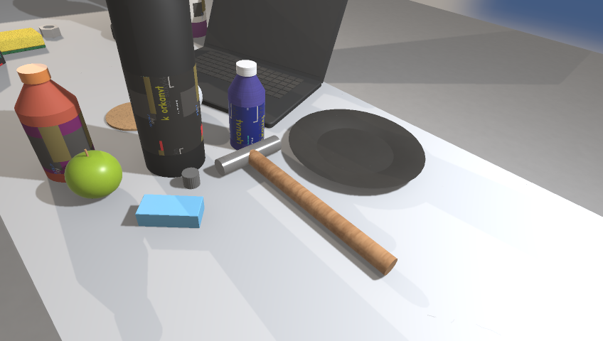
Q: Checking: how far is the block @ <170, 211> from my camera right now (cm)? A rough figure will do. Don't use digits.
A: forty-two centimetres
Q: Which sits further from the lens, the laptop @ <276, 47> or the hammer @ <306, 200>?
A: the laptop
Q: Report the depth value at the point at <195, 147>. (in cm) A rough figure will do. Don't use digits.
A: forty-nine centimetres
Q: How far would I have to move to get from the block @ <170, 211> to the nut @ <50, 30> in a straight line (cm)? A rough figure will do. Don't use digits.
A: seventy-four centimetres
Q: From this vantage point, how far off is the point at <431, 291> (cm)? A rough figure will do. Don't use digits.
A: thirty-nine centimetres
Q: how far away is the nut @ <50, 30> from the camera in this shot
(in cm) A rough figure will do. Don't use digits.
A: eighty-five centimetres
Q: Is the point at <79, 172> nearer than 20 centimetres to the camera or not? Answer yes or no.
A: no
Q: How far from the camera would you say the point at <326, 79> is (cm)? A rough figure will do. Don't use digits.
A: two hundred forty-four centimetres
